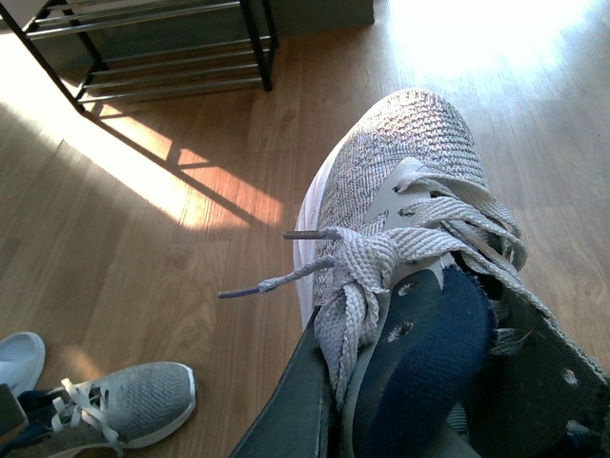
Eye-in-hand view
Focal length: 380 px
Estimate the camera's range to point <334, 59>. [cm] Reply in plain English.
The photo places point <334, 59> at a depth of 92.3 cm.
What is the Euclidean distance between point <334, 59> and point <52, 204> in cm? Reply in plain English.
A string stretched from point <334, 59> to point <52, 204> would measure 71.5 cm.
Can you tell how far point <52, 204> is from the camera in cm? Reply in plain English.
The z-distance from the camera to point <52, 204> is 79.3 cm.
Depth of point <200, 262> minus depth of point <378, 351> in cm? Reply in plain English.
The depth of point <200, 262> exceeds that of point <378, 351> by 57.7 cm.
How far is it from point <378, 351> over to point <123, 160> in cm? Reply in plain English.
The real-world distance between point <378, 351> and point <123, 160> is approximately 88.9 cm.
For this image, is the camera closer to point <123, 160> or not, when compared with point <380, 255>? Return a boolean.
False
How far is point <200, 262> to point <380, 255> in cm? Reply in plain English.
distance from point <200, 262> to point <380, 255> is roughly 59.9 cm
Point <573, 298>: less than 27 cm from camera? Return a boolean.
False
